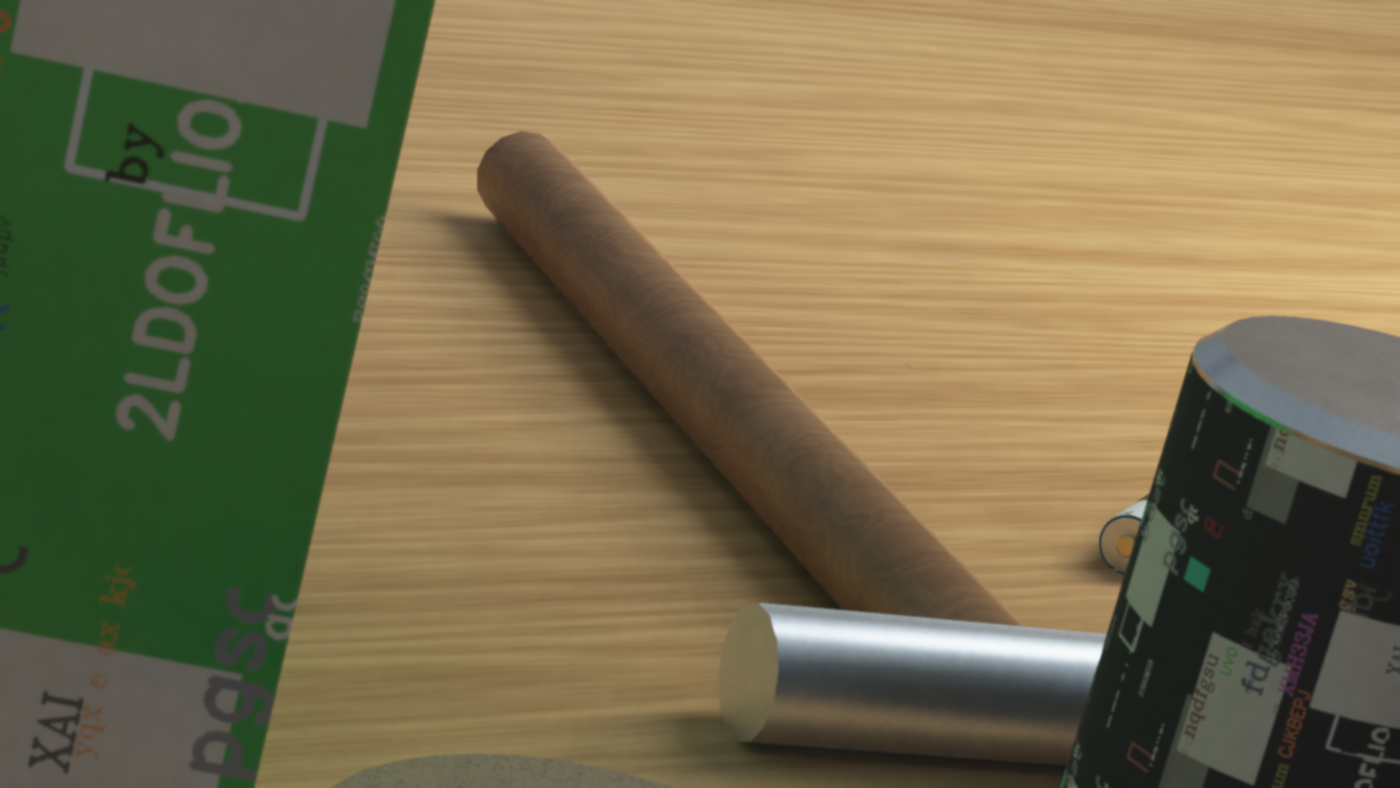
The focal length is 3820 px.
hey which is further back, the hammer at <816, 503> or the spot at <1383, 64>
spot at <1383, 64>

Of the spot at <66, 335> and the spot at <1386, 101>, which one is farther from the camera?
spot at <1386, 101>

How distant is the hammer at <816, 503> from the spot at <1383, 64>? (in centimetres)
79.7

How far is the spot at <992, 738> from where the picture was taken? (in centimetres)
73.8

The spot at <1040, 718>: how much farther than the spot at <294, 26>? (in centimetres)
18.6

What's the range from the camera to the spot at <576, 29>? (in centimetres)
125.6

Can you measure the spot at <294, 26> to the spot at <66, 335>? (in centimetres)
5.8

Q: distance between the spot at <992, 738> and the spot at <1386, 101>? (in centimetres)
79.0

